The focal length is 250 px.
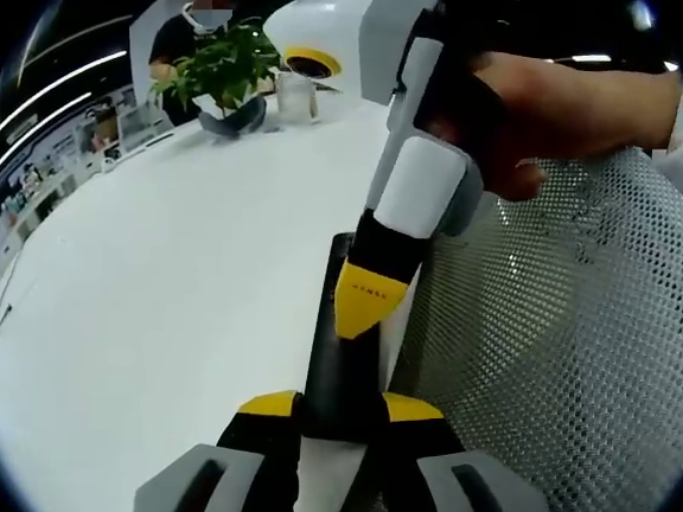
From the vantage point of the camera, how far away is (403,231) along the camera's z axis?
0.076 metres

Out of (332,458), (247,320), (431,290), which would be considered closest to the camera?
(332,458)

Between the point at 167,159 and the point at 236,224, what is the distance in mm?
442

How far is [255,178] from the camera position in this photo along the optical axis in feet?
1.079

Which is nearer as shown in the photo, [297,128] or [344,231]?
[344,231]

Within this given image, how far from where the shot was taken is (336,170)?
33.9 cm

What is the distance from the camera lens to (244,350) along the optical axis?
0.144m

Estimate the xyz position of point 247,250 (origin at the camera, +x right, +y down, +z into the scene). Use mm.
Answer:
(-85, -5, 216)

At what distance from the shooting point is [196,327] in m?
0.155

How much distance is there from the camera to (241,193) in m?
0.298

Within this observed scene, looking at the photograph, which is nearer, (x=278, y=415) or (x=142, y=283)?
(x=278, y=415)

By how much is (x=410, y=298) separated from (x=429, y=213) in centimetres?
11.3

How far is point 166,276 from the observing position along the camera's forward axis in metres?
0.192

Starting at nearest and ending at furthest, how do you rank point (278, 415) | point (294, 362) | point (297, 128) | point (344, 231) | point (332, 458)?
point (278, 415), point (332, 458), point (294, 362), point (344, 231), point (297, 128)

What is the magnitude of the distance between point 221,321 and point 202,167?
0.354 metres

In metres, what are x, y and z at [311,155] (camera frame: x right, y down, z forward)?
(-0.049, -0.164, 0.386)

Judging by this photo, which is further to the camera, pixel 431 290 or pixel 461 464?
pixel 431 290

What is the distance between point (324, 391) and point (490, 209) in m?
0.176

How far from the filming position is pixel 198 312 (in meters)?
0.165

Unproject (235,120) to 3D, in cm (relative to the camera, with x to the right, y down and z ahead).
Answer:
(-26.3, -34.1, 52.0)

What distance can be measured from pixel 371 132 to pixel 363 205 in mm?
323

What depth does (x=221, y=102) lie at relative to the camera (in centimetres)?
50.2

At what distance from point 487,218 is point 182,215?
13.05 inches
